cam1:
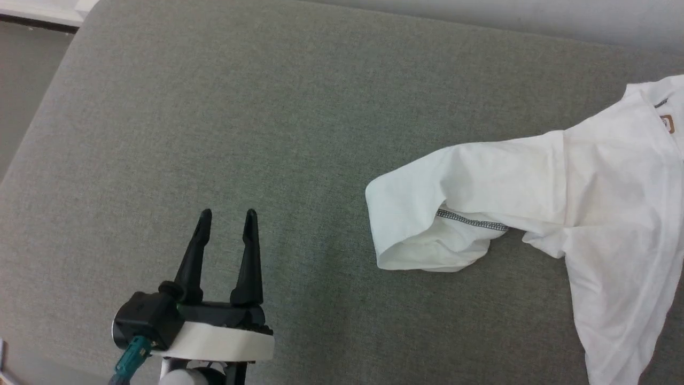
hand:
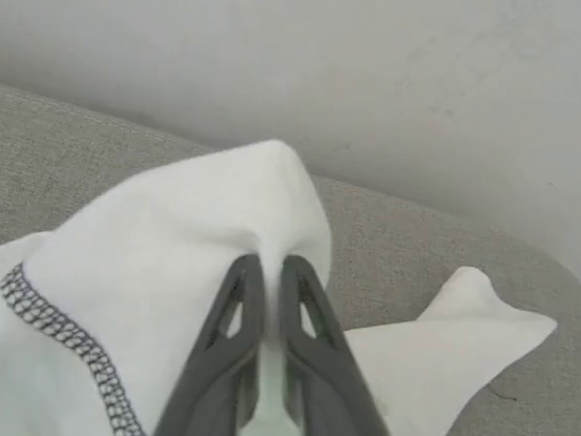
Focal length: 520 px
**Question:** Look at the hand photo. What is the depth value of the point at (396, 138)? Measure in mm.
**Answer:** 384 millimetres

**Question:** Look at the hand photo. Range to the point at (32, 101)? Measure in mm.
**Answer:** 257 millimetres

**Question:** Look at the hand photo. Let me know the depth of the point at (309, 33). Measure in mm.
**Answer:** 303 millimetres

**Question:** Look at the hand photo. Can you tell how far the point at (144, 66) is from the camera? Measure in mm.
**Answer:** 341 millimetres

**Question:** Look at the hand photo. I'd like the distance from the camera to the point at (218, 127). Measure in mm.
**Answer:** 392 millimetres

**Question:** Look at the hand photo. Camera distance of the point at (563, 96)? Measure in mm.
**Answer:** 330 millimetres

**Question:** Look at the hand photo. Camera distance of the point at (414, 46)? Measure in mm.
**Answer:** 305 millimetres

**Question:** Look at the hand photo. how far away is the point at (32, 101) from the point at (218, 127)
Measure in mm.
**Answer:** 155 millimetres

